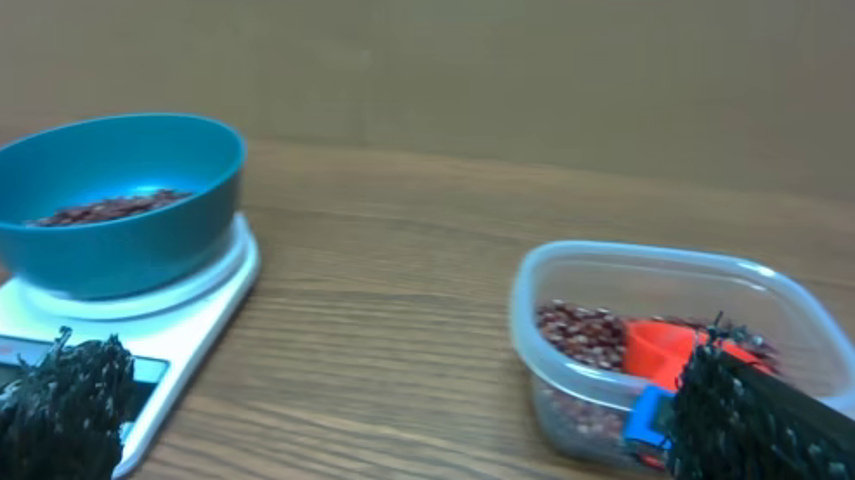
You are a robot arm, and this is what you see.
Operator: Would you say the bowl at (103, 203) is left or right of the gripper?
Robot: left
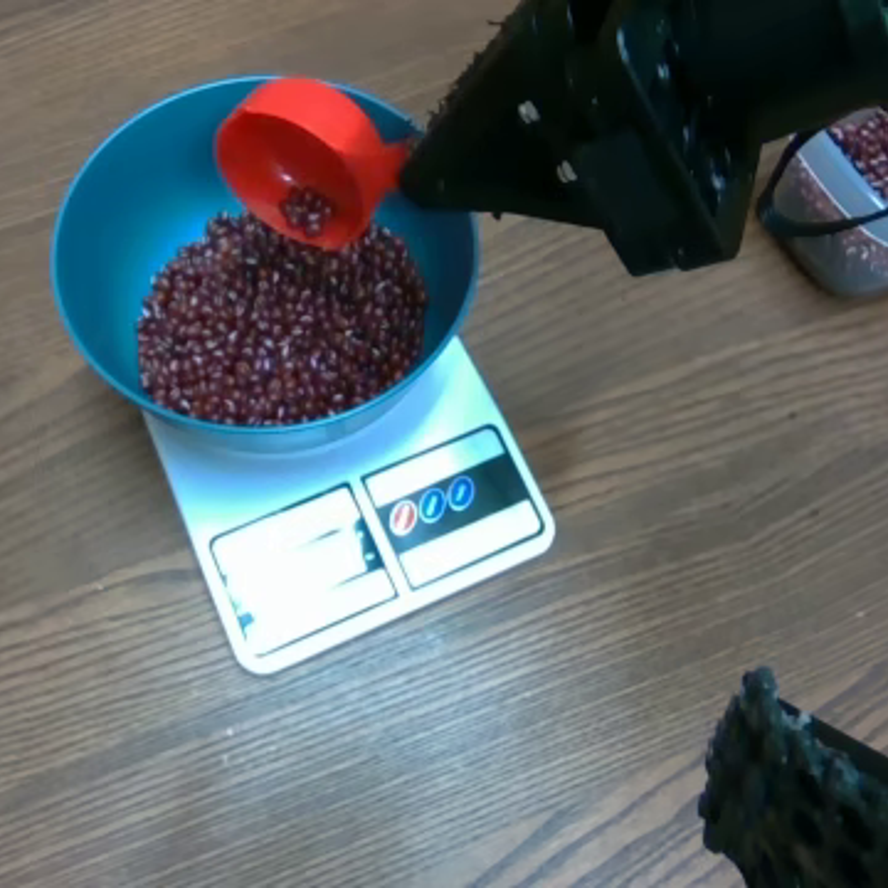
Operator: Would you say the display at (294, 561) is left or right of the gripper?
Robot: left
